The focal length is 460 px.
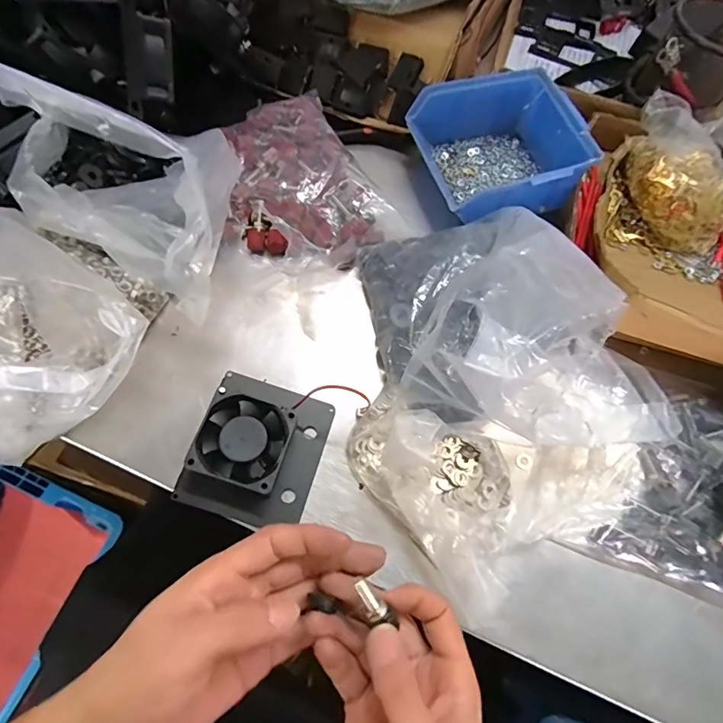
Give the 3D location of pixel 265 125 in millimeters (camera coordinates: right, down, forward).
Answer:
(-88, -218, 425)

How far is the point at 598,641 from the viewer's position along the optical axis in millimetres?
295

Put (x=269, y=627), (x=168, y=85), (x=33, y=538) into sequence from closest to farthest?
1. (x=269, y=627)
2. (x=168, y=85)
3. (x=33, y=538)

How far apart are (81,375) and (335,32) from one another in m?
0.399

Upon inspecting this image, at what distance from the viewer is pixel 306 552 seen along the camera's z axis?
0.256 m

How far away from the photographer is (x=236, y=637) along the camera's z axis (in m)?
0.220

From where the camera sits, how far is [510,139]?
0.469m

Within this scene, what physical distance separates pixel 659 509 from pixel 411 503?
0.573 feet

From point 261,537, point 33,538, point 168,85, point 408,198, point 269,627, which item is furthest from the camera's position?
point 33,538

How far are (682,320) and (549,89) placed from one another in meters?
0.246

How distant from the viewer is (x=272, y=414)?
325 millimetres

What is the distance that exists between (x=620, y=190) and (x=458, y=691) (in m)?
0.433

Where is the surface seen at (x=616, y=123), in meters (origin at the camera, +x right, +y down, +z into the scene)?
(0.242, -0.226, 0.437)

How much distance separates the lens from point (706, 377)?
0.373 meters

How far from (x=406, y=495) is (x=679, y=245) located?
32.6cm

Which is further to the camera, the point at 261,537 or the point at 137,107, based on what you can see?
the point at 137,107

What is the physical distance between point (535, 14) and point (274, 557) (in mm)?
658

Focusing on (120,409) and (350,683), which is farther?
(120,409)

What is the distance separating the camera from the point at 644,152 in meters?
0.408

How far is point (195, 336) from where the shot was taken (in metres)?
0.383

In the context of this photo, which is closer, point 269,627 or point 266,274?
point 269,627

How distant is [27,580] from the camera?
3.316 feet

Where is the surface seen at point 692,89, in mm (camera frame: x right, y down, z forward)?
(324, -265, 449)
